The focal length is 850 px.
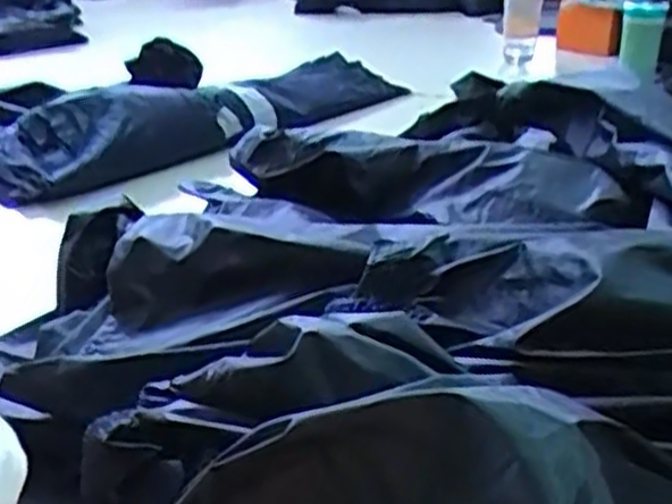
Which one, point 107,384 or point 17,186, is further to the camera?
point 17,186

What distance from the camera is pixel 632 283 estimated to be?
1.281 ft

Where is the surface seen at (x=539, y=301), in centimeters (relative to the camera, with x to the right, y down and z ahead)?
(10.2, 2.5, 42.4)

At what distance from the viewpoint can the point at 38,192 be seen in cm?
115.8

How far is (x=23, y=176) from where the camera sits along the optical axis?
1.176m

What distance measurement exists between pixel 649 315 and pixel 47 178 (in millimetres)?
973

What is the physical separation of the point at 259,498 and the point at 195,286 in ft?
1.088

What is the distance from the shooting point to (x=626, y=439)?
1.030 feet

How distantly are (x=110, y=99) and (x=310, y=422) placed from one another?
3.453 ft

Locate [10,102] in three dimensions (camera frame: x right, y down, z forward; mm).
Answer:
(-551, -253, 1419)

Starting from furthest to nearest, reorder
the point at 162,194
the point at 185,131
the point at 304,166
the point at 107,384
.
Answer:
the point at 185,131
the point at 162,194
the point at 304,166
the point at 107,384

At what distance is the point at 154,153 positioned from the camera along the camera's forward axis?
121.3 centimetres

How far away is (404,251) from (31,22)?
1.821m

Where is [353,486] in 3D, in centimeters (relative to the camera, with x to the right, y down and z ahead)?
(0.6, 8.6, 30.9)

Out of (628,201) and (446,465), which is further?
(628,201)

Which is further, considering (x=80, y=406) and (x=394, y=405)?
(x=80, y=406)

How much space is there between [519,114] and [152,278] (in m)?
0.326

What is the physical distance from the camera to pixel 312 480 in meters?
0.314

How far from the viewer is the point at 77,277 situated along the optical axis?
29.47 inches

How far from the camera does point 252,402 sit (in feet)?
1.323

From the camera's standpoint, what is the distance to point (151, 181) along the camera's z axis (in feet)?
3.776

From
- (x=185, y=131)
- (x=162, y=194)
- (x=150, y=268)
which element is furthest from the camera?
(x=185, y=131)

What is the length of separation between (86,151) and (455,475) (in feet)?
3.260
